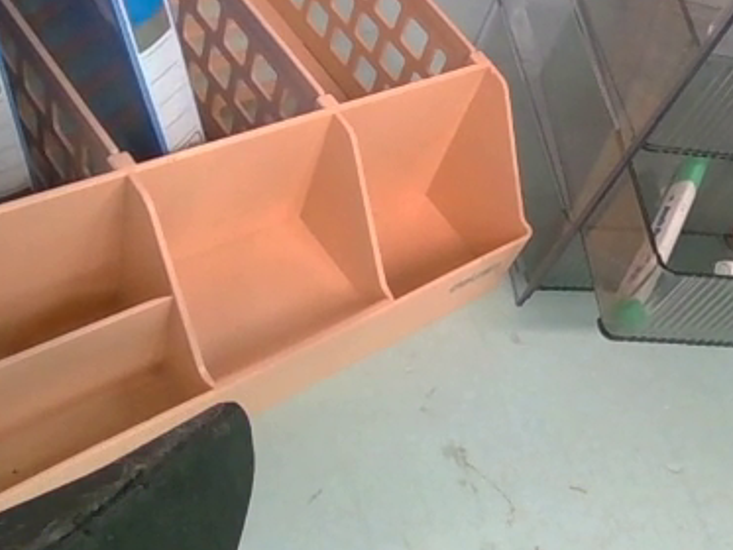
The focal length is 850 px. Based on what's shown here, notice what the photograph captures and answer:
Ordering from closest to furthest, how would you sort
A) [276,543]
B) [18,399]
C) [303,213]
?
1. [18,399]
2. [276,543]
3. [303,213]

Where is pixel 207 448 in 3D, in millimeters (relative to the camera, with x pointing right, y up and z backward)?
(-23, -26, -132)

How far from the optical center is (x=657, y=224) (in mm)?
371

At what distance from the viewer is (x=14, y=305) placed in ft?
0.974

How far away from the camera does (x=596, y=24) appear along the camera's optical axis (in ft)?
1.158

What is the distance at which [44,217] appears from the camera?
10.66 inches

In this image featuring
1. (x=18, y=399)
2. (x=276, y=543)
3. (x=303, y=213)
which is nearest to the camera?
(x=18, y=399)

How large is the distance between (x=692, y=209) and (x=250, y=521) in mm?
246

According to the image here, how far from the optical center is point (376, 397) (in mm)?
357

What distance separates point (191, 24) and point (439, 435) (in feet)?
0.666

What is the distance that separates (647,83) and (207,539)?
252 mm

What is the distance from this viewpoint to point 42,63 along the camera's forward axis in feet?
0.976

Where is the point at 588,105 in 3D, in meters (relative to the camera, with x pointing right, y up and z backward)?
(0.095, 0.073, -0.355)

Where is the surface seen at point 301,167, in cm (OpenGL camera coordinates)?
(-2.3, 4.1, -33.6)

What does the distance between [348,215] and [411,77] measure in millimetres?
97

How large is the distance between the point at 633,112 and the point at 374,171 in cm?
11.5

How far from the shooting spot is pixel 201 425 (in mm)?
133

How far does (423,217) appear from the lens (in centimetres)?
41.9

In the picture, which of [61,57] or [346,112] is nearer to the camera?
[61,57]

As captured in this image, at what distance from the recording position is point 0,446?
293mm

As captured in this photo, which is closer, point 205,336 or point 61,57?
point 61,57

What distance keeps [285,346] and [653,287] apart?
13.7cm
